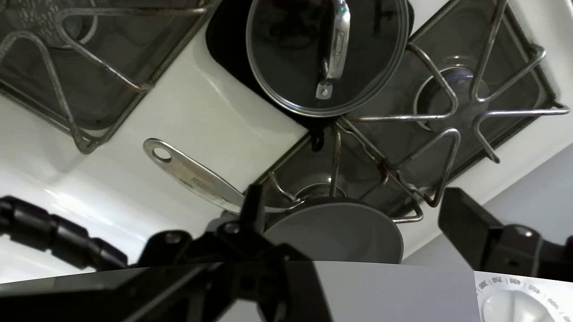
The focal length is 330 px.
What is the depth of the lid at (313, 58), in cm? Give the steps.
Actual size ~ 16.9 cm
Edge pixels: (248, 58), (399, 58)
Size in the image = 399 - 248 = 151 px
Depth = focal length * actual size / size in the image = 330 * 16.9 / 151 = 36.9 cm
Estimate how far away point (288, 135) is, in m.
0.406
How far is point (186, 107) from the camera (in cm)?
37.1
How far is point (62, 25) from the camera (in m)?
0.313
